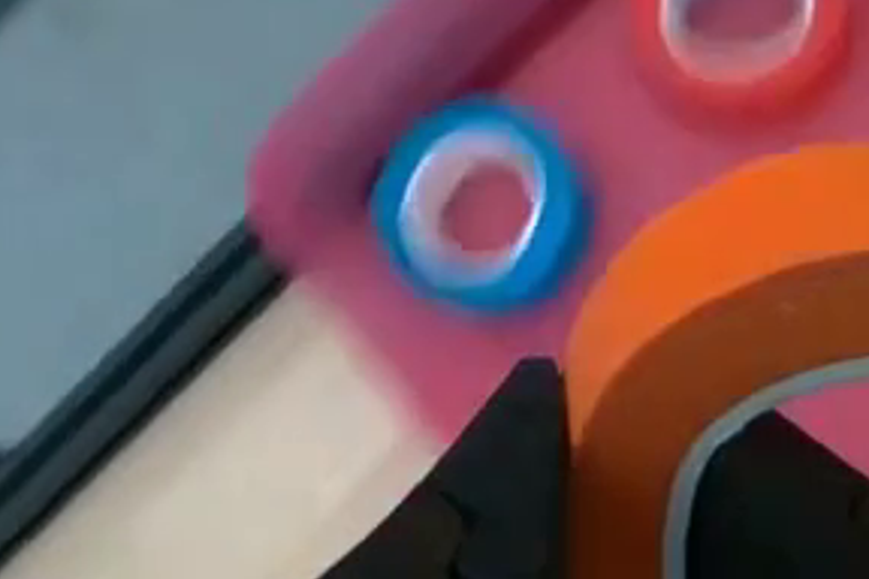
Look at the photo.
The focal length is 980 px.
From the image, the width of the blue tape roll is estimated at 6.4 cm.
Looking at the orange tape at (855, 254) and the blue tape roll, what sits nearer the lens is the orange tape.
